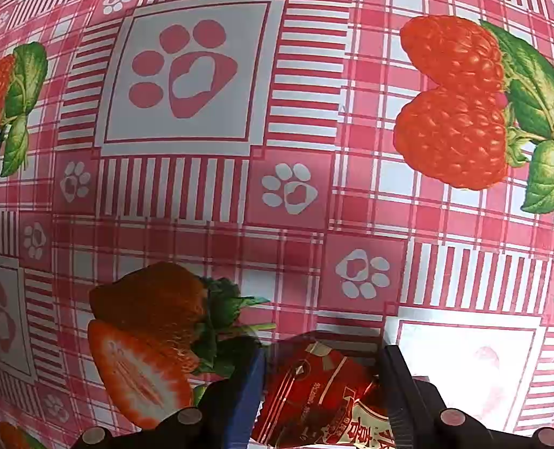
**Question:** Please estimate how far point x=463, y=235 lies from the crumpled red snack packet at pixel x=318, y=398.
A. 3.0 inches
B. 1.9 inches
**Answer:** A

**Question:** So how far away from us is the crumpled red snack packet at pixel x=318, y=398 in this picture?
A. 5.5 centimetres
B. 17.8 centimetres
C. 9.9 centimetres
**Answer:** C

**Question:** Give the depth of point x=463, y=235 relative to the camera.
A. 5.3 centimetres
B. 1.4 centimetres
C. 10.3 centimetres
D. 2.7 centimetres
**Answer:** C

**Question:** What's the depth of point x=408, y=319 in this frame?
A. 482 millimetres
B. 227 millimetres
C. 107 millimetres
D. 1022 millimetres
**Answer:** C

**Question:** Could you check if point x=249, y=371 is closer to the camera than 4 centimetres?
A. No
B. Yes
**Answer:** A

